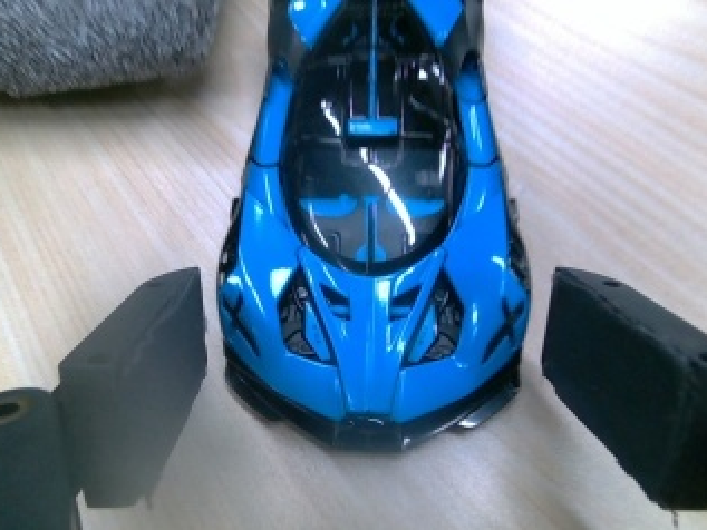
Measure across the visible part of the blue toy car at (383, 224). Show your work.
Real size ≈ 6.2 cm
Opposite edges: (233, 224), (514, 224)
Apparent size = 514 - 233 = 281 px
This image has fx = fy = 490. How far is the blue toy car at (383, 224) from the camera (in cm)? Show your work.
Depth = focal length × real size / apparent size = 490 × 6.2 / 281 = 10.8 cm
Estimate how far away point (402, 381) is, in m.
0.09
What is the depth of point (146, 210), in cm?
14.8
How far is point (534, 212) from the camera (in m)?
0.14
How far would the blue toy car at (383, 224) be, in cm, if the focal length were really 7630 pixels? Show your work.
Depth = focal length × real size / apparent size = 7630 × 6.2 / 281 = 168.3 cm
